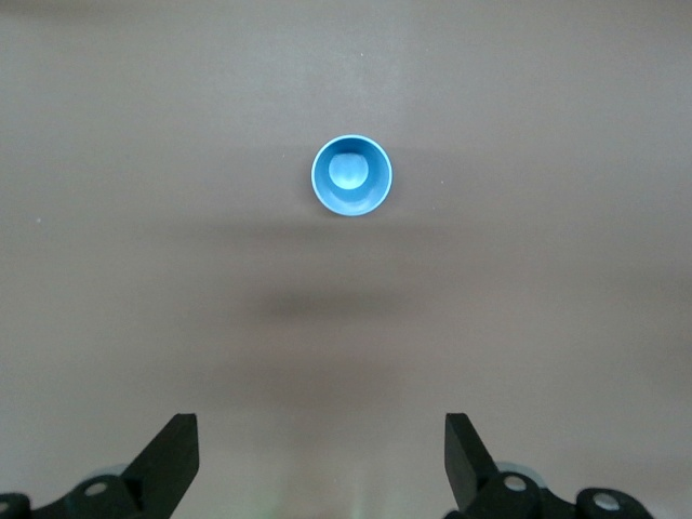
Q1. State whether the blue cup appears left or right of the gripper.
A1. The lateral correction needed for the blue cup is to the right.

Q2. If the end effector travels 500 mm straight along where it's pointed, does it stop short of the blue cup? (yes/no)
A2. No

Q3. Teleop check: in the wrist view, should I jog up or down to line up with the blue cup, and how far?
A3. The gripper's vertical error to the blue cup, expressed in its own frame, is 150 mm up.

